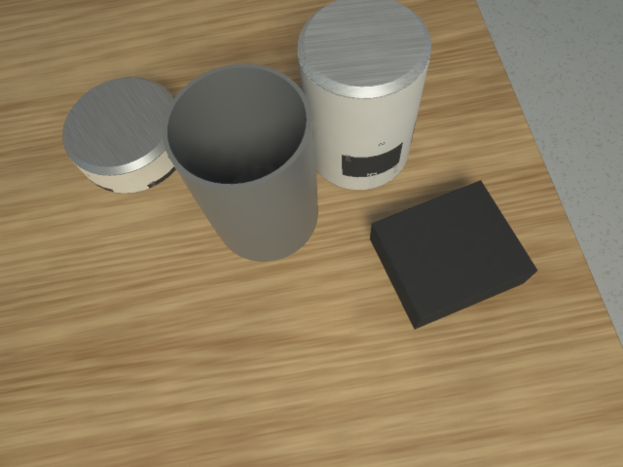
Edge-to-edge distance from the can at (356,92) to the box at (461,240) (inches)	1.3
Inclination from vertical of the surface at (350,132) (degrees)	0
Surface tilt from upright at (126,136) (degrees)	90
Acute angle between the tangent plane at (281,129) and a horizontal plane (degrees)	89
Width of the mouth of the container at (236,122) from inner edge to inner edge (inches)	2.9
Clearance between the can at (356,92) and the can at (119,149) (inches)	3.6
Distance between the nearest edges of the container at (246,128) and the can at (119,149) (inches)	1.5
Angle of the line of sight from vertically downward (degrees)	24
